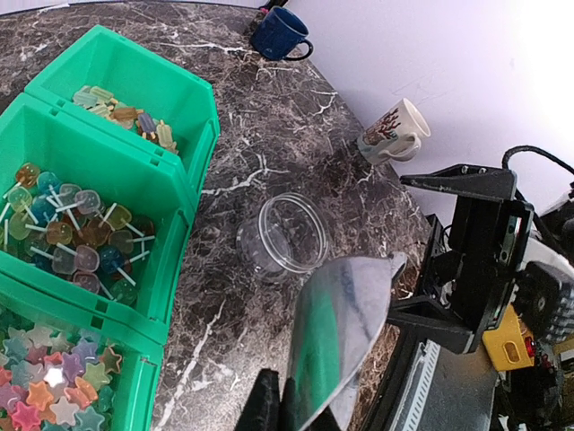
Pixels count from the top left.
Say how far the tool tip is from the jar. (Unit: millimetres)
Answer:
Approx. 285 mm
